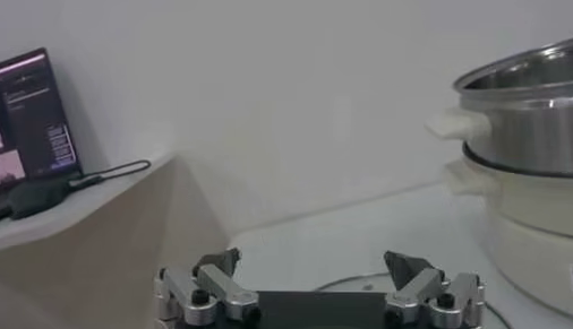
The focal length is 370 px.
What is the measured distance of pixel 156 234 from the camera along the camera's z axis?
0.82 m

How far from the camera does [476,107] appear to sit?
1.134 ft

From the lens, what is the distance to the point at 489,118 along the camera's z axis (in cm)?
33.2

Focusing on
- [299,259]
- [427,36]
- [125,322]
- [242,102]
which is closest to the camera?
[299,259]

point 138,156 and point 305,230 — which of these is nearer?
point 305,230

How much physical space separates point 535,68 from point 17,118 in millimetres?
898

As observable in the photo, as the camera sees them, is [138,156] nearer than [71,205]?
No

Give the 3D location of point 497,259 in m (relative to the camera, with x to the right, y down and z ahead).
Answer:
(0.238, 0.107, 0.409)

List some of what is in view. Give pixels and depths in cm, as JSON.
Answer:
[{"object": "steamer", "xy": [569, 126], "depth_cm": 27.0}]

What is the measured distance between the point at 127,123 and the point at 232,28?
0.29 m

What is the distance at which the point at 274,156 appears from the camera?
73.8 cm

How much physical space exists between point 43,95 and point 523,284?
33.26 inches

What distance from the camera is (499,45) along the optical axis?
62.4cm

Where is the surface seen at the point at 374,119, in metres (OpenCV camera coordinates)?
(0.164, -0.084, 0.689)

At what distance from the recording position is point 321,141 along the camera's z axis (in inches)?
28.20

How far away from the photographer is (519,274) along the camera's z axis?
0.37 m

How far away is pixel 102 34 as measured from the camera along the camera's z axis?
0.72 meters

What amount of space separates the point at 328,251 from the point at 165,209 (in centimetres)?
39.2
